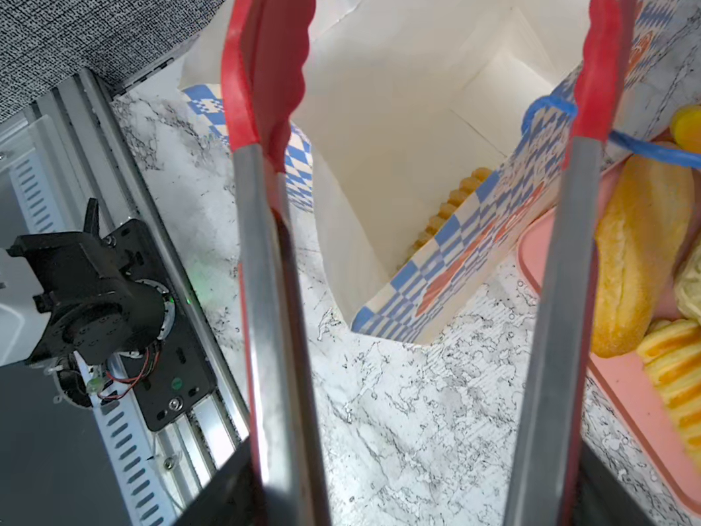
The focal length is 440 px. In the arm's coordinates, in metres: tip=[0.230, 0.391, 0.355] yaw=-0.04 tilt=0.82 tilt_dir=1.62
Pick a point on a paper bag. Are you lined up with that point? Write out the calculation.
Paper bag: pixel (418, 43)
Spot straight below the gripper: (443, 389)
Error right in the image ≈ -0.011 m
Error up in the image ≈ 0.240 m
Image right, in the arm's axes = (cos(yaw), sin(yaw)) = (cos(-0.04), sin(-0.04)) = (0.999, -0.040)
Image up, in the arm's axes = (-sin(yaw), cos(yaw)) = (0.040, 0.999)
Move = error right × image right + error up × image up = -0.011 × (0.999, -0.040) + 0.240 × (0.040, 0.999) = (-0.001, 0.240) m
Target = tip + move = (0.230, 0.391) + (-0.001, 0.240) = (0.229, 0.631) m
Length of the move = √((-0.001)² + 0.240²) = 0.240 m
Lined up (within 0.02 m)? 0.240 ≥ 0.02, so no
